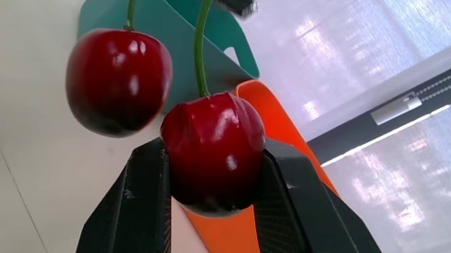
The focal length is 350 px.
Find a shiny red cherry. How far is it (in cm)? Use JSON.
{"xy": [120, 73], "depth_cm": 8.9}
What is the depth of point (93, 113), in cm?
9.6
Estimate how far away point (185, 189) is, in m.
0.083
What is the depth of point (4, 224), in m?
0.274
